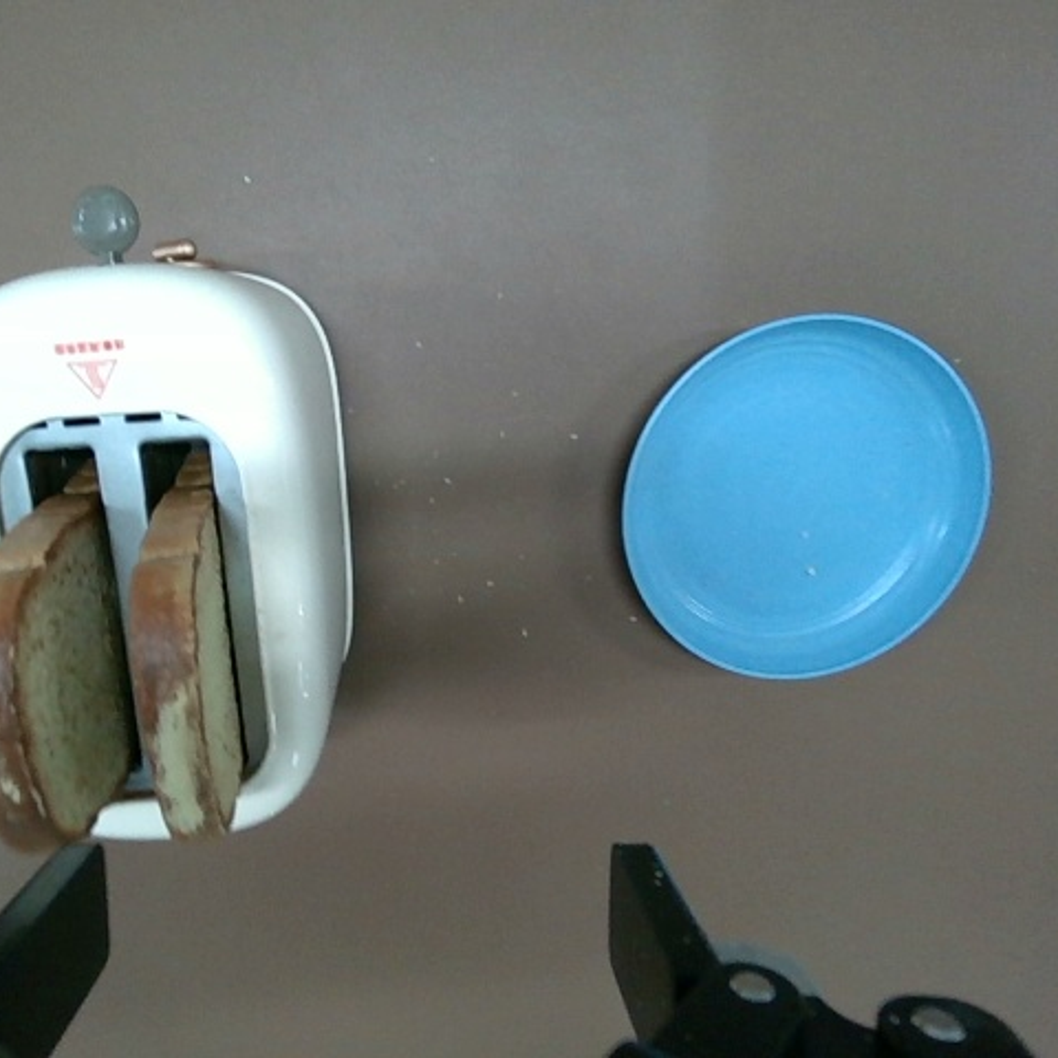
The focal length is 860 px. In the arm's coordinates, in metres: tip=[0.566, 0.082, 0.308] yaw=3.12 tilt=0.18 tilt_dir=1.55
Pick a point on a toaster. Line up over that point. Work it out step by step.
Toaster: pixel (122, 364)
Where the gripper would land: (395, 497)
Gap right in the picture ≈ -0.089 m
Gap up in the picture ≈ 0.086 m
Picture right, in the arm's axes = (cos(yaw), sin(yaw)) = (cos(3.12), sin(3.12)) = (-1.000, 0.022)
Picture up, in the arm's axes = (-sin(yaw), cos(yaw)) = (-0.022, -1.000)
Move = gap right × picture right + gap up × picture up = -0.089 × (-1.000, 0.022) + 0.086 × (-0.022, -1.000) = (0.087, -0.088) m
New position = tip + move = (0.566, 0.082) + (0.087, -0.088) = (0.653, -0.006) m
Length of the move = √(0.087² + (-0.088)²) = 0.124 m
Lined up already (within 0.02 m)? 0.124 ≥ 0.02, so no
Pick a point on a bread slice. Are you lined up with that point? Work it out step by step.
Bread slice: pixel (179, 640)
Where the gripper would land: (395, 497)
Gap right in the picture ≈ -0.057 m
Gap up in the picture ≈ 0.012 m, ignoring height (the point only appears below the landing spot because of the viewpoint)
Picture right, in the arm's axes = (cos(yaw), sin(yaw)) = (cos(3.12), sin(3.12)) = (-1.000, 0.022)
Picture up, in the arm's axes = (-sin(yaw), cos(yaw)) = (-0.022, -1.000)
Move = gap right × picture right + gap up × picture up = -0.057 × (-1.000, 0.022) + 0.012 × (-0.022, -1.000) = (0.057, -0.013) m
New position = tip + move = (0.566, 0.082) + (0.057, -0.013) = (0.623, 0.069) m
Length of the move = √(0.057² + (-0.013)²) = 0.058 m
Lined up (within 0.02 m)? 0.058 ≥ 0.02, so no
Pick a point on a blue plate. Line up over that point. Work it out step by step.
Blue plate: pixel (807, 490)
Where the gripper would land: (395, 497)
Gap right in the picture ≈ 0.227 m
Gap up in the picture ≈ 0.001 m
Picture right, in the arm's axes = (cos(yaw), sin(yaw)) = (cos(3.12), sin(3.12)) = (-1.000, 0.022)
Picture up, in the arm's axes = (-sin(yaw), cos(yaw)) = (-0.022, -1.000)
Move = gap right × picture right + gap up × picture up = 0.227 × (-1.000, 0.022) + 0.001 × (-0.022, -1.000) = (-0.227, 0.004) m
New position = tip + move = (0.566, 0.082) + (-0.227, 0.004) = (0.339, 0.086) m
Length of the move = √((-0.227)² + 0.004²) = 0.227 m
Lined up already (within 0.02 m)? 0.227 ≥ 0.02, so no
